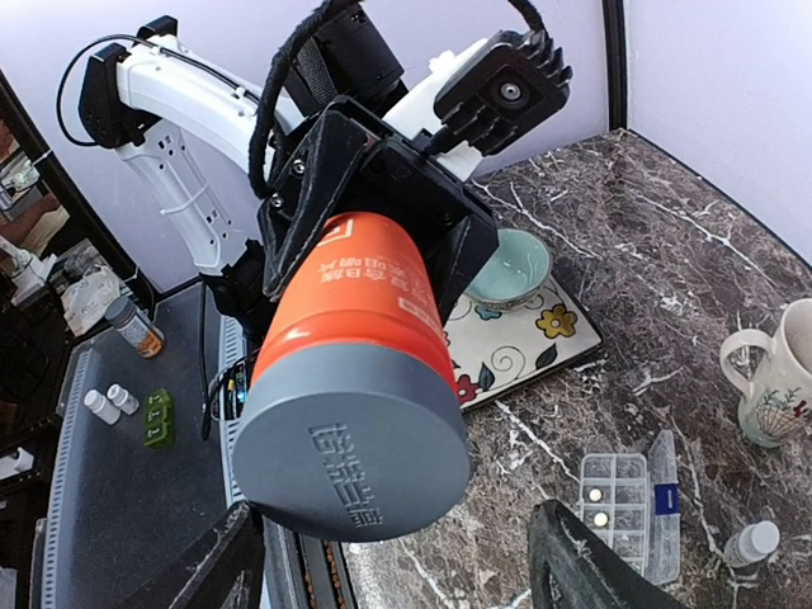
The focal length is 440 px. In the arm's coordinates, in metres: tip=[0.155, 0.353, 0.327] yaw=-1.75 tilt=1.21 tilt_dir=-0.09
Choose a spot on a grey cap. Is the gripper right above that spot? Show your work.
Grey cap: at (350, 449)
Going straight down, the gripper lands at: (395, 526)
Offset right in the picture ≈ -0.003 m
Offset up in the picture ≈ 0.009 m
Picture right, in the arm's axes = (cos(yaw), sin(yaw)) = (cos(-1.75), sin(-1.75)) = (-0.178, -0.984)
Picture up, in the arm's axes = (-sin(yaw), cos(yaw)) = (0.984, -0.178)
Move = offset right * picture right + offset up * picture up = -0.003 * (-0.178, -0.984) + 0.009 * (0.984, -0.178) = (0.009, 0.001) m
Goal = tip + move = (0.155, 0.353) + (0.009, 0.001) = (0.164, 0.354) m
Length of the move = sqrt(0.009^2 + 0.001^2) = 0.009 m
Lined up (within 0.02 m)? 0.009 < 0.02, so yes
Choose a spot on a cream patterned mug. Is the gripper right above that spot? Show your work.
Cream patterned mug: at (759, 409)
Going straight down, the gripper lands at: (395, 526)
Offset right in the picture ≈ 0.286 m
Offset up in the picture ≈ 0.107 m
Picture right, in the arm's axes = (cos(yaw), sin(yaw)) = (cos(-1.75), sin(-1.75)) = (-0.178, -0.984)
Picture up, in the arm's axes = (-sin(yaw), cos(yaw)) = (0.984, -0.178)
Move = offset right * picture right + offset up * picture up = 0.286 * (-0.178, -0.984) + 0.107 * (0.984, -0.178) = (0.054, -0.300) m
Goal = tip + move = (0.155, 0.353) + (0.054, -0.300) = (0.209, 0.053) m
Length of the move = sqrt(0.054^2 + (-0.300)^2) = 0.305 m
Lined up (within 0.02 m)? 0.305 >= 0.02, so no
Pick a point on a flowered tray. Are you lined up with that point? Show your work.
Flowered tray: at (500, 349)
Going straight down, the gripper lands at: (395, 526)
Offset right in the picture ≈ 0.047 m
Offset up in the picture ≈ 0.270 m
Picture right, in the arm's axes = (cos(yaw), sin(yaw)) = (cos(-1.75), sin(-1.75)) = (-0.178, -0.984)
Picture up, in the arm's axes = (-sin(yaw), cos(yaw)) = (0.984, -0.178)
Move = offset right * picture right + offset up * picture up = 0.047 * (-0.178, -0.984) + 0.270 * (0.984, -0.178) = (0.257, -0.094) m
Goal = tip + move = (0.155, 0.353) + (0.257, -0.094) = (0.412, 0.259) m
Length of the move = sqrt(0.257^2 + (-0.094)^2) = 0.274 m
Lined up (within 0.02 m)? 0.274 >= 0.02, so no
